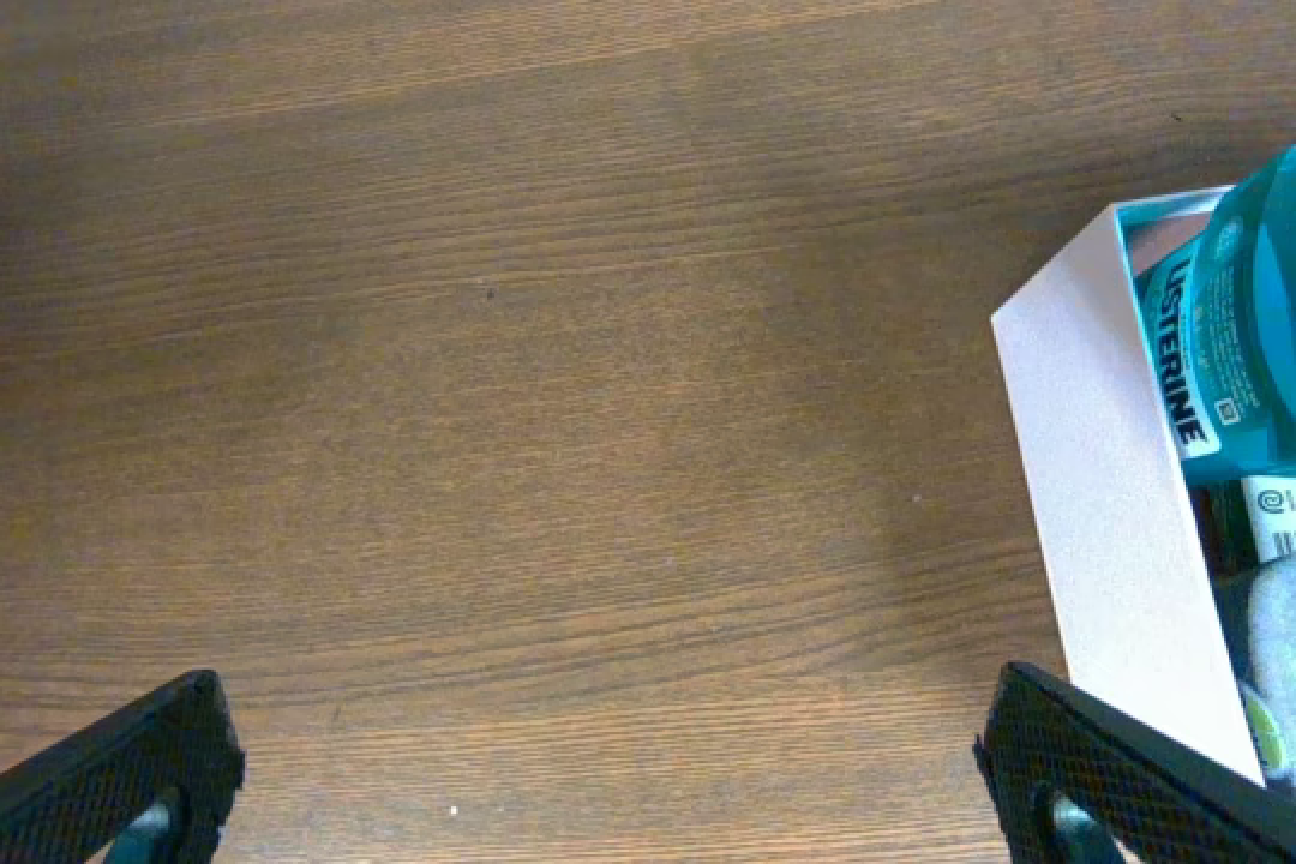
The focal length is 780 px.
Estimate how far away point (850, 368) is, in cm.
31.3
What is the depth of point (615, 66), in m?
0.354
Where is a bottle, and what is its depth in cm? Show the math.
Position in the image: (1263, 298)
Edge pixels: (1260, 174), (1260, 471)
Apparent size = 471 − 174 = 297 px
True size ≈ 7.4 cm
Depth = focal length × true size / apparent size = 780 × 7.4 / 297 = 19.4 cm
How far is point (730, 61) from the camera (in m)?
0.348
